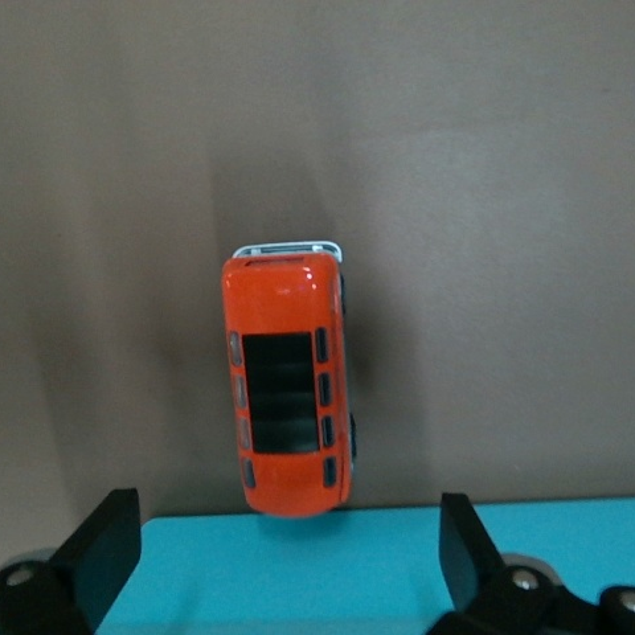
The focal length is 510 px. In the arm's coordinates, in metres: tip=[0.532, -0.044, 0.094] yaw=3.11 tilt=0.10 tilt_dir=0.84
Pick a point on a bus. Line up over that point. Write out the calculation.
Bus: at (286, 396)
Where the gripper would land: (306, 453)
Gap right in the image ~ -0.008 m
Gap up in the image ~ 0.024 m
Image right, in the arm's axes = (cos(yaw), sin(yaw)) = (cos(3.11), sin(3.11)) = (-1.000, 0.032)
Image up, in the arm's axes = (-sin(yaw), cos(yaw)) = (-0.032, -1.000)
Move = gap right * image right + gap up * image up = -0.008 * (-1.000, 0.032) + 0.024 * (-0.032, -1.000) = (0.007, -0.024) m
Goal = tip + move = (0.532, -0.044) + (0.007, -0.024) = (0.539, -0.068) m
Distance to move = sqrt(0.007**2 + (-0.024)**2) = 0.025 m
Already lined up (within 0.02 m)? 0.025 >= 0.02, so no
